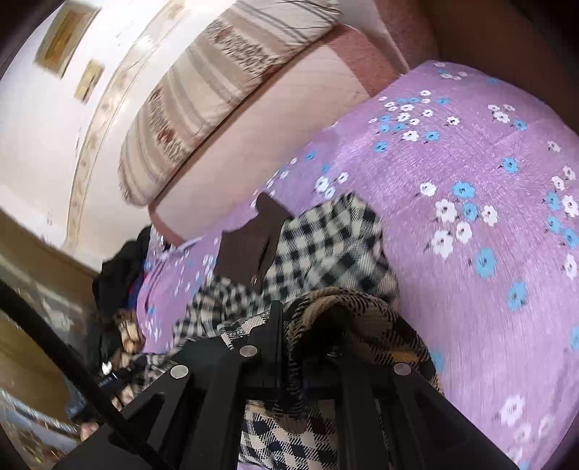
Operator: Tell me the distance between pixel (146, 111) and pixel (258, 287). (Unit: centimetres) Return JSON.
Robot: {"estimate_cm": 60.3}
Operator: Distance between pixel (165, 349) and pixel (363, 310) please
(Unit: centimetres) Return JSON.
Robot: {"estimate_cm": 53.4}
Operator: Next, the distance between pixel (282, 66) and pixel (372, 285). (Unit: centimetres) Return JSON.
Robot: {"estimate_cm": 44.1}
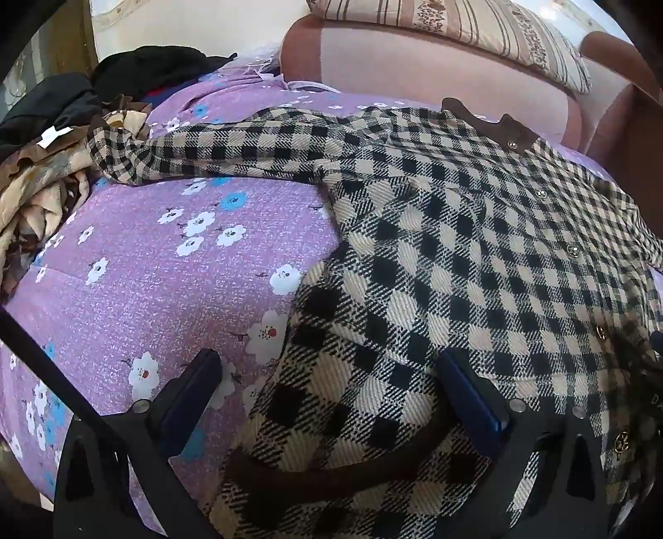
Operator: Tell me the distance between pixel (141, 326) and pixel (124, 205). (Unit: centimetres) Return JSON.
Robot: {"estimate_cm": 15.8}
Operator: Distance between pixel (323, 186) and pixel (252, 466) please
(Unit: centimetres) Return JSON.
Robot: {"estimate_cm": 18.6}
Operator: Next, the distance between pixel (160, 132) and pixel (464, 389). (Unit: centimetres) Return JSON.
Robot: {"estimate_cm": 48.2}
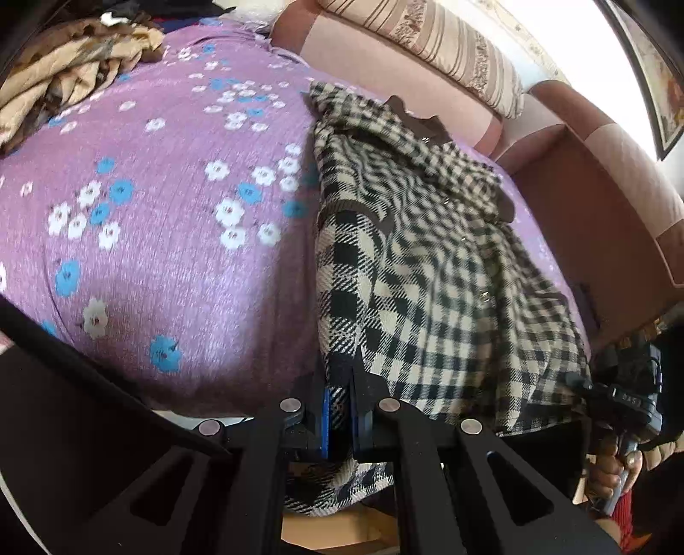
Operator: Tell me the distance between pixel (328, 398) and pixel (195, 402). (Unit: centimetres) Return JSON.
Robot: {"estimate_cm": 9.1}
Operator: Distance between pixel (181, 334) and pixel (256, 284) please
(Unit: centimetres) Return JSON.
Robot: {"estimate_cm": 5.8}
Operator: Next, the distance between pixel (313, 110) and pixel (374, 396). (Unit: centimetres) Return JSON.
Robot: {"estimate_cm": 39.7}
